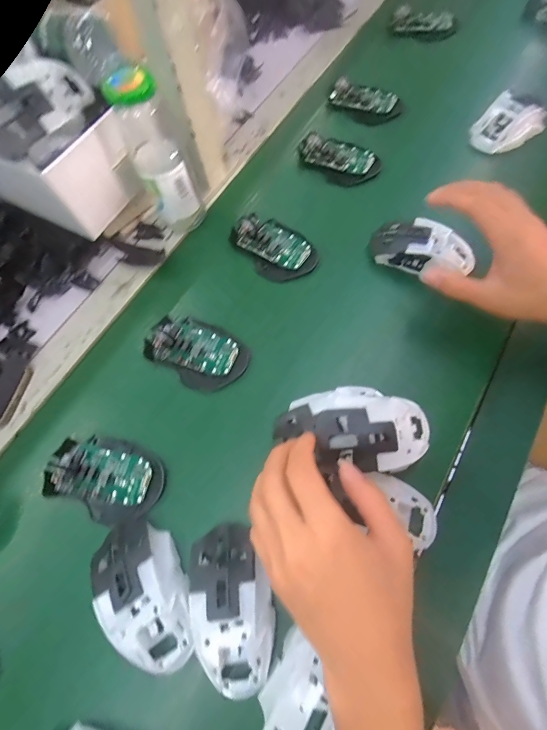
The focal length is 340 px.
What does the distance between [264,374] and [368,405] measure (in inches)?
7.96

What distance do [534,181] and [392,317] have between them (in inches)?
10.50

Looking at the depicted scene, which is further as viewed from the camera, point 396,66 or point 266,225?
point 396,66

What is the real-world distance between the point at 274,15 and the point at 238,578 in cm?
87.8

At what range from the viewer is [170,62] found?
336mm

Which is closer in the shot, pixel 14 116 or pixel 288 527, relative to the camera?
pixel 288 527

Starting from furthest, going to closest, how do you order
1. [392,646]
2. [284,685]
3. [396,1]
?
[396,1], [284,685], [392,646]

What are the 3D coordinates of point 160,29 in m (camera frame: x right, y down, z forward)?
(-0.104, -0.307, 0.312)

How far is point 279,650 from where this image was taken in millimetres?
276

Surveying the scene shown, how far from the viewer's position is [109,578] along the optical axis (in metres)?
0.28

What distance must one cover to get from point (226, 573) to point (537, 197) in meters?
0.56

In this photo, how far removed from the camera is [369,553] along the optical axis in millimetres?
192

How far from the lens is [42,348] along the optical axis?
0.40 meters

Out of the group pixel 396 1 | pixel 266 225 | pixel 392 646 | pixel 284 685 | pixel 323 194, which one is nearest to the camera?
pixel 392 646

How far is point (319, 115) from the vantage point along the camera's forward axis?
0.53 metres

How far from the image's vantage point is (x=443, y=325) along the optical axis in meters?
0.39

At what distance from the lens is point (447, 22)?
56.2cm

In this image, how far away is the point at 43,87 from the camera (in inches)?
12.68

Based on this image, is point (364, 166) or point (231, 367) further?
point (364, 166)

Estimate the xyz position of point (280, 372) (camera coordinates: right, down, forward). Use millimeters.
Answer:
(10, 10, 471)

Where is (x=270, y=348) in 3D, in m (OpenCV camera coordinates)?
(-0.004, -0.023, 0.471)

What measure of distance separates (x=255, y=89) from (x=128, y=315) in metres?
0.44

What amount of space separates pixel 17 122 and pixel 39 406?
0.28 m
